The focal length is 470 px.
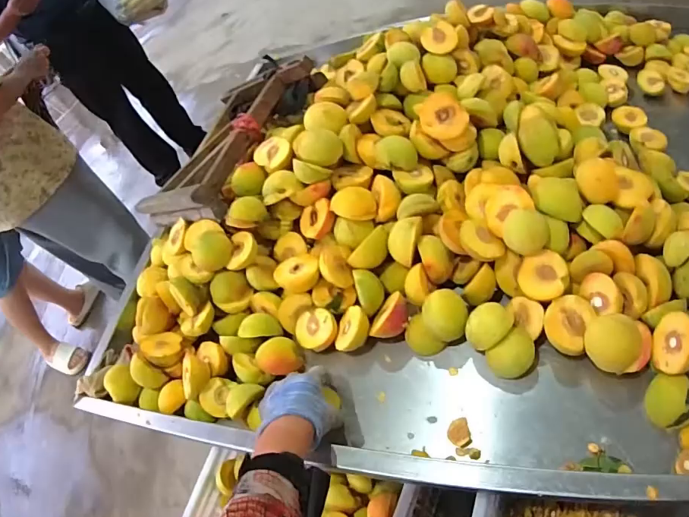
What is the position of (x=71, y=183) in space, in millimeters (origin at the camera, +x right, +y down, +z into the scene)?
(-648, -206, 985)

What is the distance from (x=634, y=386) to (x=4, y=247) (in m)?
1.613

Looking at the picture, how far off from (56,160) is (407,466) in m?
0.944

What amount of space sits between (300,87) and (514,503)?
811mm

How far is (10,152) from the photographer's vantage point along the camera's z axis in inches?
30.79

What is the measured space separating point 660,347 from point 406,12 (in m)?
2.404

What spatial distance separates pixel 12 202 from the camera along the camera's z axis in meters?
0.825

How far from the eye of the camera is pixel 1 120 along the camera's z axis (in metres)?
0.765

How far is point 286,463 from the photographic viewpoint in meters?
0.392

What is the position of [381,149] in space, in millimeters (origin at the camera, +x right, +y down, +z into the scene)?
(55, -158, 661)

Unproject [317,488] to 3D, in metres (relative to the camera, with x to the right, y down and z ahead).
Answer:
(-0.024, 0.226, 0.422)

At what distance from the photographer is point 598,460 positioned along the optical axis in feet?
1.294

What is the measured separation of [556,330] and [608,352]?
65 millimetres

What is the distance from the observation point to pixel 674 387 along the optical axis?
381 millimetres

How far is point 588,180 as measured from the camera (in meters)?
0.508

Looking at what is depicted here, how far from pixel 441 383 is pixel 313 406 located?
6.21 inches

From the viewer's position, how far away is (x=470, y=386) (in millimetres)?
511

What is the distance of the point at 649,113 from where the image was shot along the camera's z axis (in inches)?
27.54
